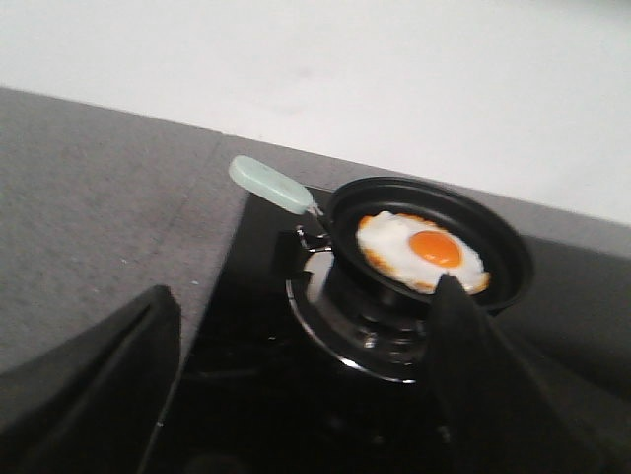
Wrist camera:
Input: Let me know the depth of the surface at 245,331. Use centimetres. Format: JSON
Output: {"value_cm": 36.7}
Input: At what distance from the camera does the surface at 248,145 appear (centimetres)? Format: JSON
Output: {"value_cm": 63.2}
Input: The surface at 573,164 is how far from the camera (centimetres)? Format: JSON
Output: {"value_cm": 63.7}
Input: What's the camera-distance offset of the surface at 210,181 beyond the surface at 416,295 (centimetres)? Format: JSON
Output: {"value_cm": 23.1}
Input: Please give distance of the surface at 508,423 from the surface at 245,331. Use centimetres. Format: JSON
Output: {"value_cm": 30.3}
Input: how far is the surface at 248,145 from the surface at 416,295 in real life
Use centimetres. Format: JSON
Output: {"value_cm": 38.5}
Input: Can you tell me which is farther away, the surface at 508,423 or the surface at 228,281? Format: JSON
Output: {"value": "surface at 228,281"}
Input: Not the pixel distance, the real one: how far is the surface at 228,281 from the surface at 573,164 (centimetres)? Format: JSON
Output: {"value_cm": 48.6}
